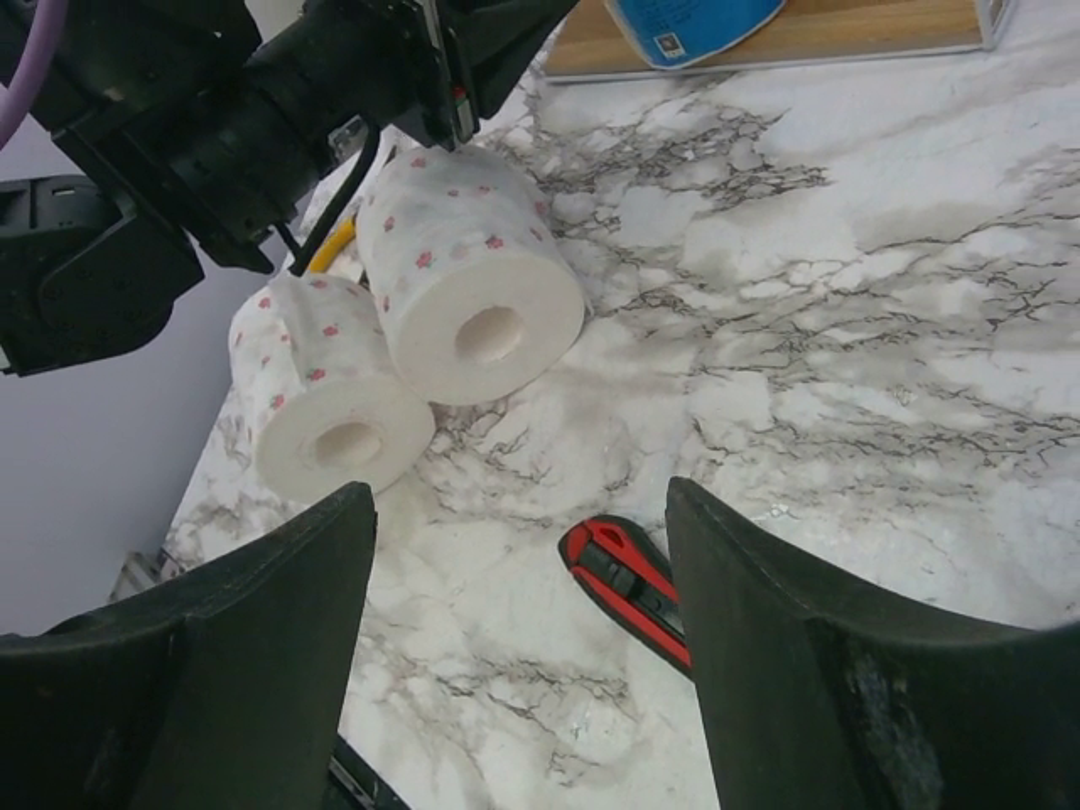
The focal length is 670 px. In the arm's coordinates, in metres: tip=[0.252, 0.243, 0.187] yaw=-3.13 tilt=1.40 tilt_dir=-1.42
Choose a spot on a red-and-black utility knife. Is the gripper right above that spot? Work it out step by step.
Red-and-black utility knife: at (610, 552)
Where the gripper would land: (790, 607)
Gap right in the picture ≈ -0.074 m
Gap up in the picture ≈ 0.032 m
Picture right, in the arm's axes = (cos(yaw), sin(yaw)) = (cos(-3.13), sin(-3.13)) = (-1.000, -0.012)
Picture up, in the arm's axes = (-sin(yaw), cos(yaw)) = (0.012, -1.000)
Move = gap right × picture right + gap up × picture up = -0.074 × (-1.000, -0.012) + 0.032 × (0.012, -1.000) = (0.074, -0.031) m
New position = tip + move = (0.252, 0.243) + (0.074, -0.031) = (0.326, 0.212) m
Length of the move = √(0.074² + (-0.031)²) = 0.080 m
Lined up (within 0.02 m)? 0.080 ≥ 0.02, so no
